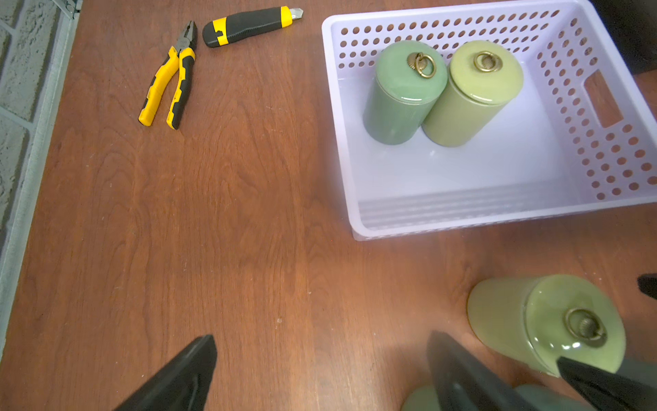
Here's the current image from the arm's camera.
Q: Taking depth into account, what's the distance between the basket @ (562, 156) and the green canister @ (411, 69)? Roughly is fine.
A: around 261 mm
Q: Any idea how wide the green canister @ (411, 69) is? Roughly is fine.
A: around 70 mm
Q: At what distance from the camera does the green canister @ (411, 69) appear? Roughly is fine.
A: around 245 mm
